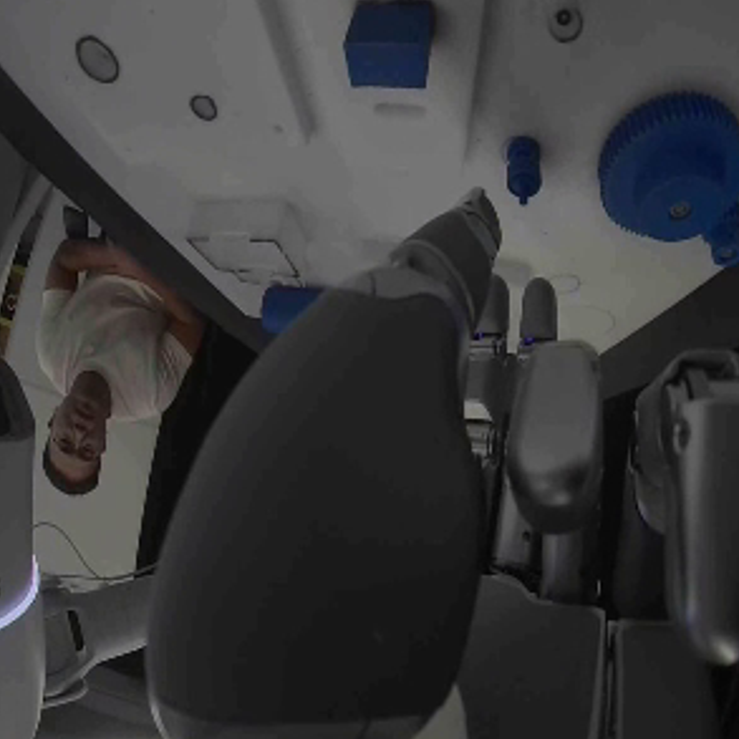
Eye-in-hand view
Give a pixel on a blue gear, and its distance along the optical axis in centimetres. Not visible? Then just say "not visible". -> column 667, row 165, 7.8 centimetres
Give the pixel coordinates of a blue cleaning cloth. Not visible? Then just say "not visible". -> not visible
